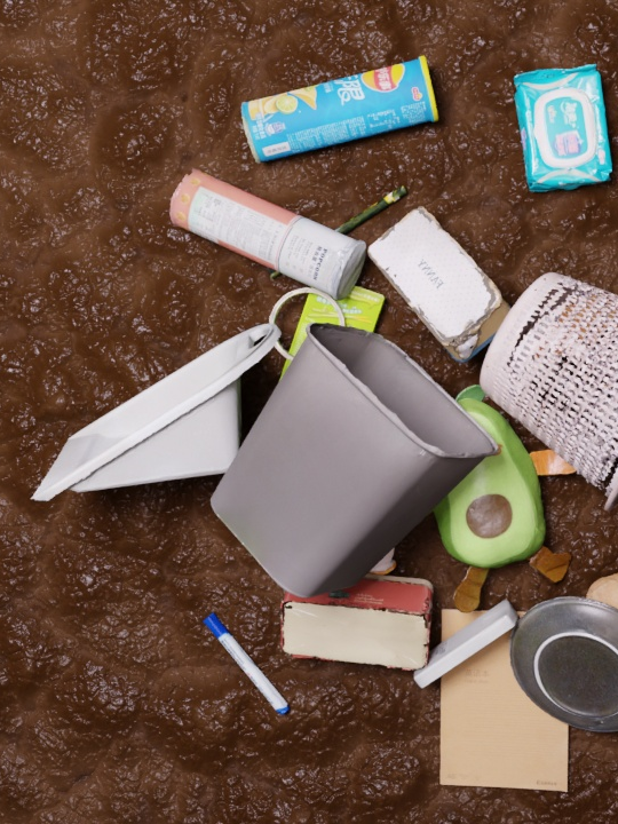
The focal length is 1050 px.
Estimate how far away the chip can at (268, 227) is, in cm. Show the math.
Opposite edges: (175, 189), (359, 275)
Actual size parallel to the image plane ≈ 22.7 cm
Size in pixels = √((359 - 175)² + (275 - 189)²) = 203 px
Depth = focal length × actual size / size in pixels = 1050 × 22.7 / 203 = 117.4 cm
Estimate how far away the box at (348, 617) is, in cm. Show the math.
Opposite edges: (281, 610), (431, 626)
Actual size parallel to the image plane ≈ 17.1 cm
Size in pixels = √((431 - 281)² + (626 - 610)²) = 151 px
Depth = focal length × actual size / size in pixels = 1050 × 17.1 / 151 = 118.9 cm
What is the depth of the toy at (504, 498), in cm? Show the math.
Opposite edges: (479, 385), (469, 612)
Actual size parallel to the image plane ≈ 25.4 cm
Size in pixels = √((479 - 469)² + (612 - 385)²) = 227 px
Depth = focal length × actual size / size in pixels = 1050 × 25.4 / 227 = 117.5 cm
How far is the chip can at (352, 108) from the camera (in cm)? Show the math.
Opposite edges: (246, 134), (433, 87)
Actual size parallel to the image plane ≈ 21.5 cm
Size in pixels = √((433 - 246)² + (134 - 87)²) = 193 px
Depth = focal length × actual size / size in pixels = 1050 × 21.5 / 193 = 117.0 cm
